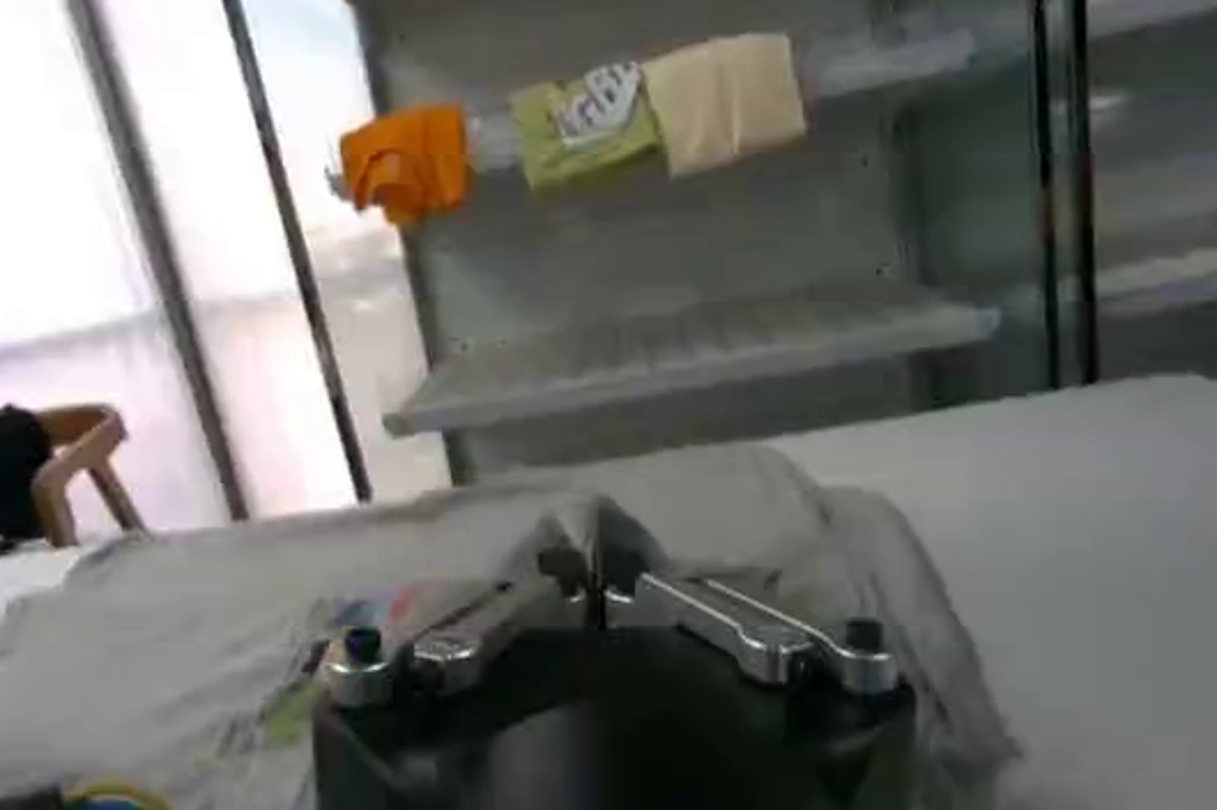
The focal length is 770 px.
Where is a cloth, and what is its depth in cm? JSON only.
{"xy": [723, 86], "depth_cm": 101.2}
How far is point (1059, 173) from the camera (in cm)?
89.7
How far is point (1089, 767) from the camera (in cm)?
24.0
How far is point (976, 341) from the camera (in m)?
1.070
